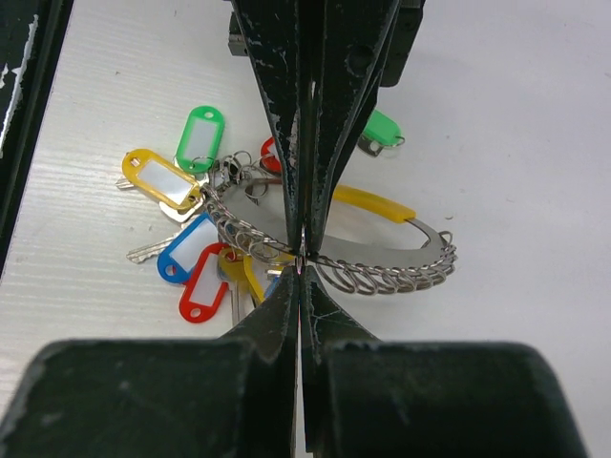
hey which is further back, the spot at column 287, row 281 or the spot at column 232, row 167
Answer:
the spot at column 232, row 167
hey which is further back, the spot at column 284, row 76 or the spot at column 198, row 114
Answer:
the spot at column 198, row 114
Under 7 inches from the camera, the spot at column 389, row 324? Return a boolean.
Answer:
false
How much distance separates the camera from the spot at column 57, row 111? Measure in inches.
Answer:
8.5 inches
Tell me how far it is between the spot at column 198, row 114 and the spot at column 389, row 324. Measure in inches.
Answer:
7.2 inches
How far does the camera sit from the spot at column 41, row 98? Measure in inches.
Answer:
8.4 inches
